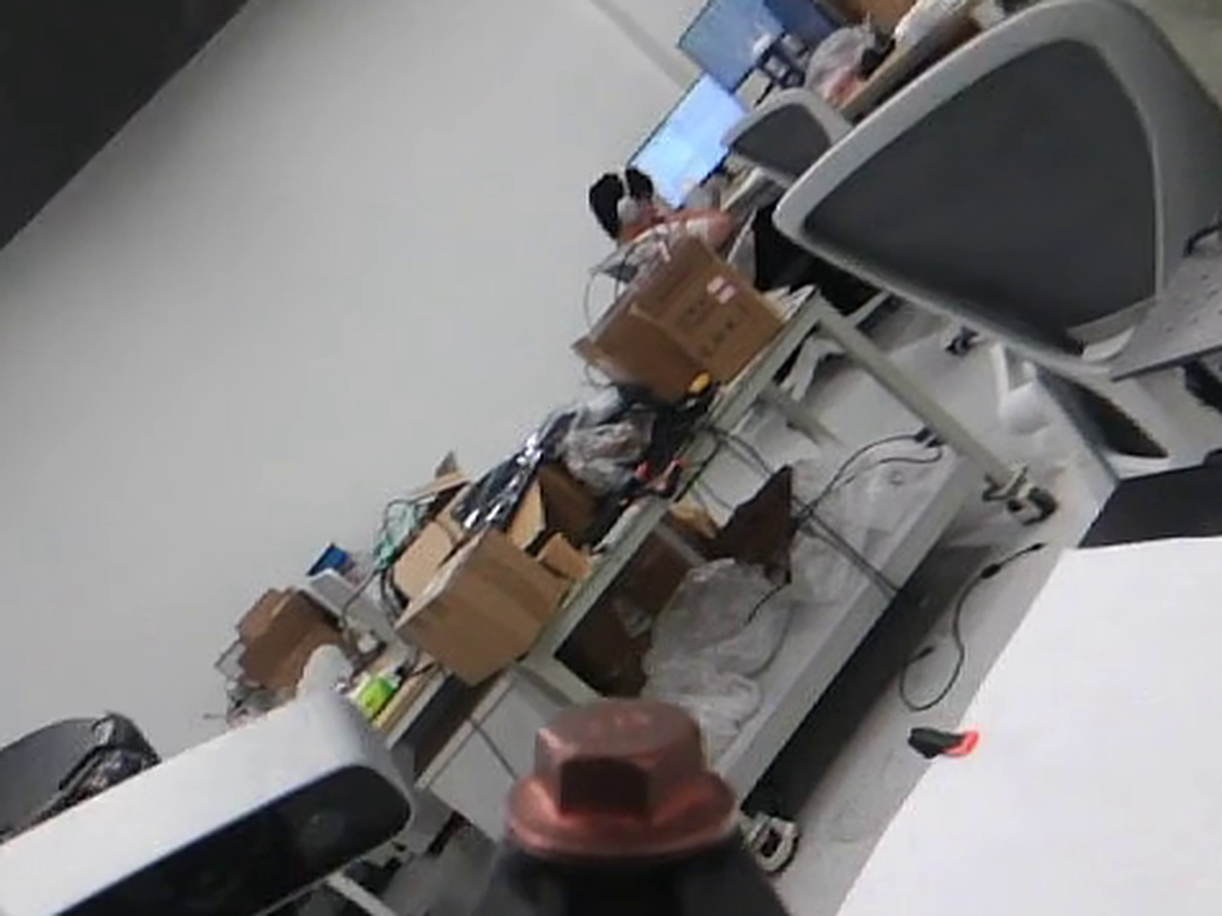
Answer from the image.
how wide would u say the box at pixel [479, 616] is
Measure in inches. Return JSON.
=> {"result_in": 8.3}
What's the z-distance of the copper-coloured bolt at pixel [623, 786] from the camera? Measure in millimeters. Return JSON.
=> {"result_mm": 102}
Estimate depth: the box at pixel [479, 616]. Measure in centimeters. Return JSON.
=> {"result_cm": 225.1}
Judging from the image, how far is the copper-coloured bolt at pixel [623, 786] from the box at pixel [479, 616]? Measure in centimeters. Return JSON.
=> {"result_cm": 216.3}
